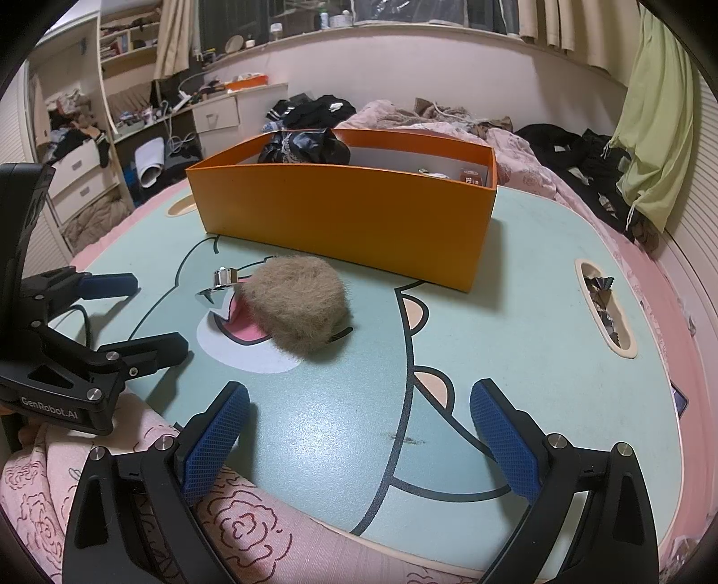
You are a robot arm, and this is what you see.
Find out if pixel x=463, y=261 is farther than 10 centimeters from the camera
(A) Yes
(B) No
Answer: (A) Yes
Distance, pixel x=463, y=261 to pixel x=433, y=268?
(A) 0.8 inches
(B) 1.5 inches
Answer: (A) 0.8 inches
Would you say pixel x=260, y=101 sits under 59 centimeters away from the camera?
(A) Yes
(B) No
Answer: (B) No
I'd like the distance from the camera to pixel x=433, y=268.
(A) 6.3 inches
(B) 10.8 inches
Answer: (A) 6.3 inches
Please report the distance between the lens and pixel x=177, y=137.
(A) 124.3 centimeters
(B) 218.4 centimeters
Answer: (A) 124.3 centimeters
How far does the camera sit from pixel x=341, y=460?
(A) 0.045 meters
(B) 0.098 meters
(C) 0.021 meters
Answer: (B) 0.098 meters
